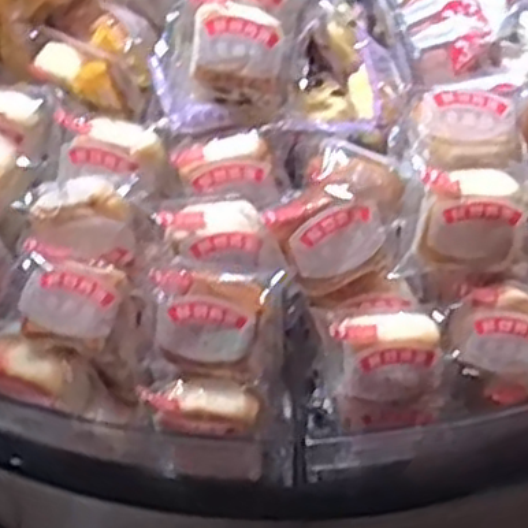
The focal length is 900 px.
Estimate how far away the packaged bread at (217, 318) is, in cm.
73.4
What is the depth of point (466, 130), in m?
0.742
